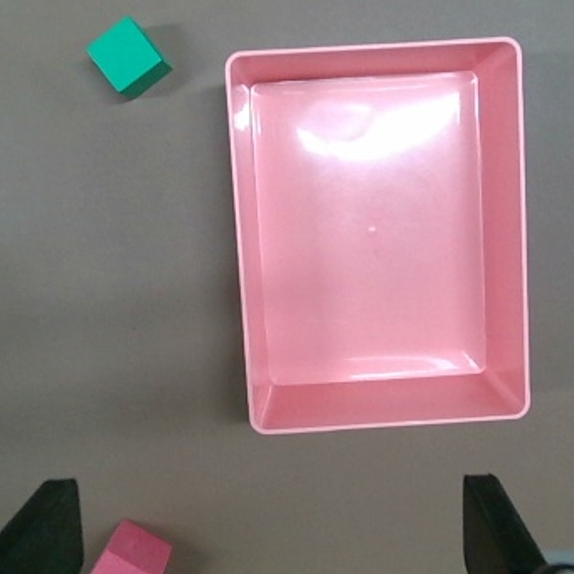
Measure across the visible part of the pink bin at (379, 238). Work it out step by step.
True size ≈ 32.6 cm
Opposite edges: (372, 46), (392, 424)
Size in the image = √((392 - 372)² + (424 - 46)²) = 379 px
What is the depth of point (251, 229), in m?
0.613
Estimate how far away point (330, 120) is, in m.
0.626
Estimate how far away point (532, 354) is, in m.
0.655
